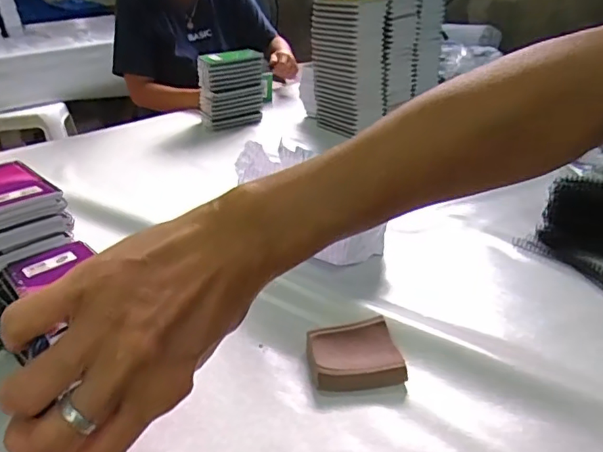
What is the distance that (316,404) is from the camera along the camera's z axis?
1.699 feet

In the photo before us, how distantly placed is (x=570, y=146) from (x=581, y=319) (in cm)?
41.0

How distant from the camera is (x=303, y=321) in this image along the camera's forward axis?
2.038 ft

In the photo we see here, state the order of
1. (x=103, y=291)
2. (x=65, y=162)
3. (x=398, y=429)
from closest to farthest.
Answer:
(x=103, y=291) < (x=398, y=429) < (x=65, y=162)

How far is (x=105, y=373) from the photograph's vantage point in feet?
0.70

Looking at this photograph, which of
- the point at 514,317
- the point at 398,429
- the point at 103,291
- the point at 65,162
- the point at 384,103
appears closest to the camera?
the point at 103,291

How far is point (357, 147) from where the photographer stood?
270mm

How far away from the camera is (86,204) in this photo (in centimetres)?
88.2

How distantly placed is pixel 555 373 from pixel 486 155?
0.35m

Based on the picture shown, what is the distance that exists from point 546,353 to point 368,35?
80.4cm

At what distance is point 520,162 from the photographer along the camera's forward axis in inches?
11.55

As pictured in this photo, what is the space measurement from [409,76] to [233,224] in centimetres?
111.9

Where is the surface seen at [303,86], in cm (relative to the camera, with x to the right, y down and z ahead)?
(0.4, -35.1, 135.2)

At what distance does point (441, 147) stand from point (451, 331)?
0.37 metres

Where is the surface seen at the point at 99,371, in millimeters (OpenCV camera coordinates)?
(-82, 59, 213)

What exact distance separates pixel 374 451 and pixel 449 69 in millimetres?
1179

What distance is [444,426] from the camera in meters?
0.49

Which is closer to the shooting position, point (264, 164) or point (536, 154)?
point (536, 154)

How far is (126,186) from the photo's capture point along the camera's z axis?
109.0 cm

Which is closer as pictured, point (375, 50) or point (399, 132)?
point (399, 132)

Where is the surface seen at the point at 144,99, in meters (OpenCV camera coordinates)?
(-0.489, -0.393, 1.639)

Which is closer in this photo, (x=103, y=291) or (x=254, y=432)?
(x=103, y=291)

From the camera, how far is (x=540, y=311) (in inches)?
25.14
